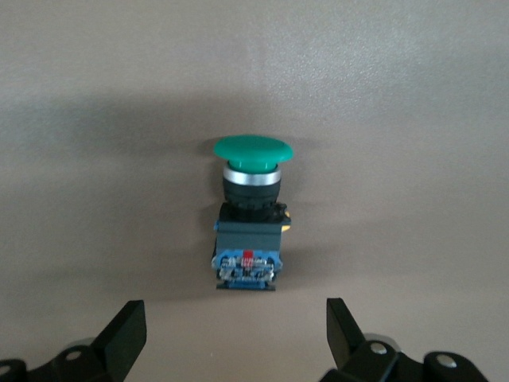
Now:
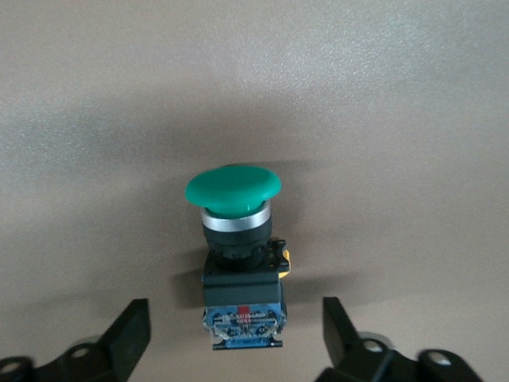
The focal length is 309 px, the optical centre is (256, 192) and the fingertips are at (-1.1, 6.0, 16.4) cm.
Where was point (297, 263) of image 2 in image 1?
[292, 228]
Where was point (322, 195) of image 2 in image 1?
[321, 171]
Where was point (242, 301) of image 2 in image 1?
[248, 247]
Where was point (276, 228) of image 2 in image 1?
[280, 193]
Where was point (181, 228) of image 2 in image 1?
[197, 183]
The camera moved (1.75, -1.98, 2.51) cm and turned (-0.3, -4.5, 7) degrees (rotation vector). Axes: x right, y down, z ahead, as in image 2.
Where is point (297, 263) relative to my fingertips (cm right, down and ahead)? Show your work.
Same point in image 1: (292, 228)
Lens distortion: small
With the camera's turn undone = (292, 228) rotated by (0.3, 4.5, -7) degrees = (321, 221)
Parallax in y = 221 − 263 = -42 px
Pixels from centre = 221 − 192 = 29 px
Depth = (focal length × move down − pixels from centre × move ahead) / parallax = (309 × (-1.98) − 29 × 2.51) / (-42) = (-611.82 − 72.79) / (-42) = -684.61 / (-42) = 16.3 cm
Right of the camera = (x − centre x) × depth / focal length = (297 − 256) × 16.3 / 309 = 2.2 cm
Down from the camera = (y − centre y) × depth / focal length = (263 − 192) × 16.3 / 309 = 3.7 cm
From the fingertips = (right, down, depth) − fingertips = (2.2, 3.7, 16.3) − (-1.1, 6.0, 16.4) = (3.3, -2.3, -0.1) cm
Between the fingers? no
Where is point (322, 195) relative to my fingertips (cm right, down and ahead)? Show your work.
Same point in image 1: (321, 171)
Lens distortion: small
With the camera's turn undone = (321, 171) rotated by (0.3, 4.5, -7) degrees = (344, 160)
Parallax in y = 160 − 195 = -35 px
Pixels from centre = 160 − 192 = -32 px
Depth = (focal length × move down − pixels from centre × move ahead) / parallax = (309 × (-1.98) − (-32) × 2.51) / (-35) = (-611.82 − (-80.32)) / (-35) = -531.5 / (-35) = 15.2 cm
Right of the camera = (x − centre x) × depth / focal length = (322 − 256) × 15.2 / 309 = 3.2 cm
Down from the camera = (y − centre y) × depth / focal length = (195 − 192) × 15.2 / 309 = 0.1 cm
From the fingertips = (right, down, depth) − fingertips = (3.2, 0.1, 15.2) − (-1.1, 6.0, 16.4) = (4.3, -5.9, -1.2) cm
Between the fingers? no
